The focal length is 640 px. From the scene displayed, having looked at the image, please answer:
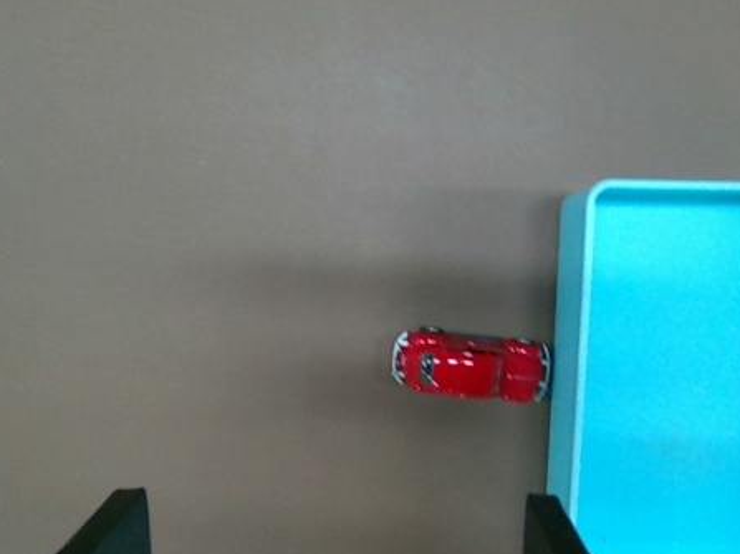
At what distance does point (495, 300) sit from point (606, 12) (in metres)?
0.220

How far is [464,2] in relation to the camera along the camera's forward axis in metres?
0.451

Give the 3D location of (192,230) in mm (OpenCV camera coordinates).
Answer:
(-133, -35, 483)

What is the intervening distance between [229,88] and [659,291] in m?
0.352

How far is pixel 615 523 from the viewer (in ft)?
1.644

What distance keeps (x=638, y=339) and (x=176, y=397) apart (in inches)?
14.10

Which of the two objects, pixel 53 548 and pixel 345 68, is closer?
pixel 345 68

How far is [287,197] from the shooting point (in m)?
0.477

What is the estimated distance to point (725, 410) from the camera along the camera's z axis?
0.484m

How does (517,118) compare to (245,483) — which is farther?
(245,483)

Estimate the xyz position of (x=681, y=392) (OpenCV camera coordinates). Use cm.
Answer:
(23.9, 8.9, 48.4)

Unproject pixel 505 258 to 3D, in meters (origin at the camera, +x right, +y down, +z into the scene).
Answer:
(0.101, -0.014, 0.476)

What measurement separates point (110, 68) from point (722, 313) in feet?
1.605

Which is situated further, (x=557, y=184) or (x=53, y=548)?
(x=53, y=548)

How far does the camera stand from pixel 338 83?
0.463 meters

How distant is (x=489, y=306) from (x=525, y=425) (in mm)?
99

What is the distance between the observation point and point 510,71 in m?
0.456

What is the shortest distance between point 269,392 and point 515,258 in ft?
0.705

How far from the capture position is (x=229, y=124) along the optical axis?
47.1 centimetres

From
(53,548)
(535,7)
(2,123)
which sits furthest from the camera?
(53,548)

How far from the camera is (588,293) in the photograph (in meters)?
0.378

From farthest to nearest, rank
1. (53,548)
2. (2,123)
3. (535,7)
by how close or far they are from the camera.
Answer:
(53,548) > (2,123) > (535,7)

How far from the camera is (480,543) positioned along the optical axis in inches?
20.05
